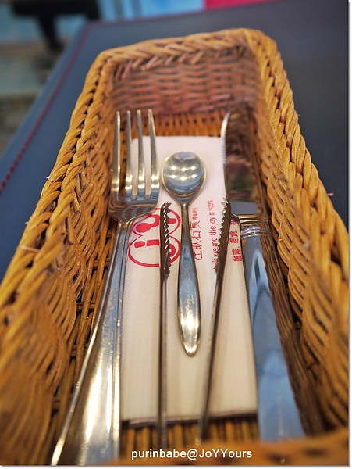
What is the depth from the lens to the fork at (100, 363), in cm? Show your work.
Opposite edges: (150, 109), (83, 464)
Actual size parallel to the image plane ≈ 17.9 cm
Size in pixels = √((150 - 83)² + (464 - 109)²) = 361 px
Focal length ≈ 430 px
Depth = focal length × actual size / size in pixels = 430 × 17.9 / 361 = 21.3 cm
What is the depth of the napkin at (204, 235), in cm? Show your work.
Opposite edges: (189, 137), (187, 421)
Actual size parallel to the image plane ≈ 14.9 cm
Size in pixels = √((189 - 187)² + (421 - 137)²) = 284 px
Depth = focal length × actual size / size in pixels = 430 × 14.9 / 284 = 22.6 cm
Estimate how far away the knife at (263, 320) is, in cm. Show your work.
Opposite edges: (226, 113), (282, 439)
Actual size parallel to the image plane ≈ 17.7 cm
Size in pixels = √((282 - 226)² + (439 - 113)²) = 331 px
Depth = focal length × actual size / size in pixels = 430 × 17.7 / 331 = 23.0 cm
